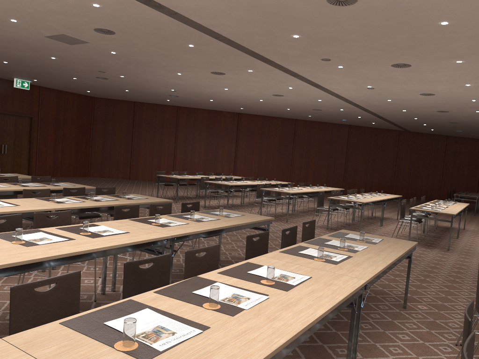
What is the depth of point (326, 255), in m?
3.962
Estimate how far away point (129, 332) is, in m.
1.799
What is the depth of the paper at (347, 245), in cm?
452.1
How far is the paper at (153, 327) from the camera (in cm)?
202.4
